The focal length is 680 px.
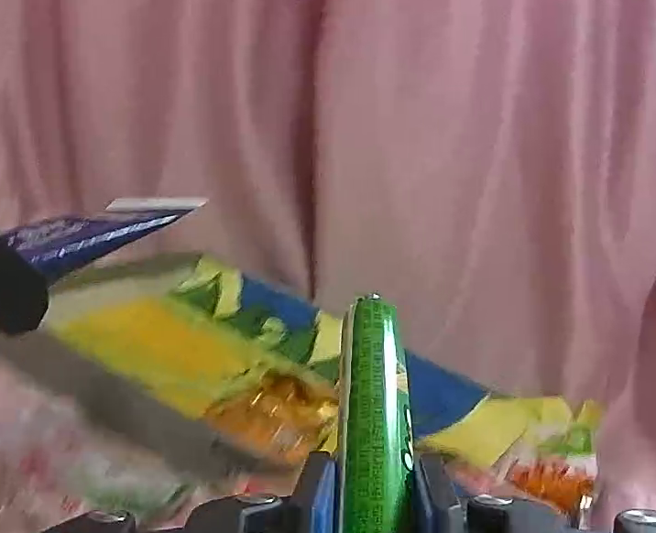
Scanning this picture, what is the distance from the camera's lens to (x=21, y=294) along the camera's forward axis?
0.16 metres

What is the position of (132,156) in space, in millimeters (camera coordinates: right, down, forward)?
(-168, -95, 566)

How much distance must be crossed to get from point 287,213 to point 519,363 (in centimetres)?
23.0

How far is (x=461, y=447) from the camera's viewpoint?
1.524ft

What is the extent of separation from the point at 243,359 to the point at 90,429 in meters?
0.17

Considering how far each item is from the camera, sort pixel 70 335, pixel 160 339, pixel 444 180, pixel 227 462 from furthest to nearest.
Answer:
pixel 444 180 → pixel 160 339 → pixel 70 335 → pixel 227 462

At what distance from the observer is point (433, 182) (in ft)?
1.75

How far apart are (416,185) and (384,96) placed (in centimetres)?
7.4

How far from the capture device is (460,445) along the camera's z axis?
0.47 meters

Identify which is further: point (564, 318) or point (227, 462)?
point (564, 318)

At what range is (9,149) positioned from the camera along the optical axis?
58.7cm

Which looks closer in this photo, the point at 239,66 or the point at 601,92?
the point at 601,92

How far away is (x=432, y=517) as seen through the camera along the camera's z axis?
9.9 cm

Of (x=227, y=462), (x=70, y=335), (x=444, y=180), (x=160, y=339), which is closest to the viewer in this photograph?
(x=227, y=462)

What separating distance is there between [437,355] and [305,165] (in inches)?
7.73

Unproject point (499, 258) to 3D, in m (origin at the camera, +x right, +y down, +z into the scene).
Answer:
(0.136, -0.007, 0.533)

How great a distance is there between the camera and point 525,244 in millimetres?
526

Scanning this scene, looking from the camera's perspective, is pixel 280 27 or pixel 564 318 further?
pixel 280 27

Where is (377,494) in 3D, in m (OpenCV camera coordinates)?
(0.009, 0.042, 0.120)

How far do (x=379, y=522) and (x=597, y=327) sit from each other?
0.45m

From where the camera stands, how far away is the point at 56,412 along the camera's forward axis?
1.125 ft

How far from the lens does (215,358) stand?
0.48 metres

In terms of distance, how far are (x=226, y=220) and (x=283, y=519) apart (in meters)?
0.50
